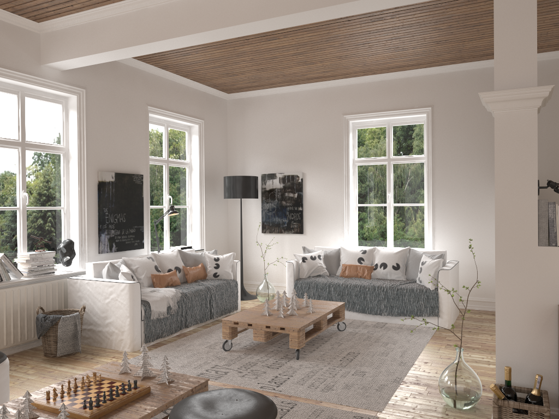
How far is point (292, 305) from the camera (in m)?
4.521
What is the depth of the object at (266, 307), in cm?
456.5
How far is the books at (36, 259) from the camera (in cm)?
471.5
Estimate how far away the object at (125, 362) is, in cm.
302.0
